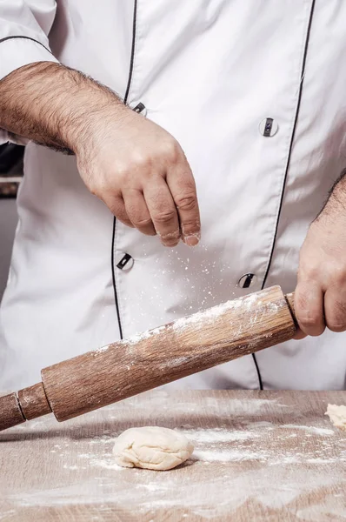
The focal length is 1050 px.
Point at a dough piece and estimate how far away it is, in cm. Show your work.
Position in the image: (151, 448)
Endpoints: (113, 448), (193, 448)
Size in the image = 193 - 113 = 80 px
True size ≈ 7.4 cm
Distance = focal length * true size / size in the image = 1050 * 7.4 / 80 = 97.1 cm
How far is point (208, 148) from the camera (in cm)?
116.3
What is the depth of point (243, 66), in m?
1.155
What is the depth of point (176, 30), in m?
1.149
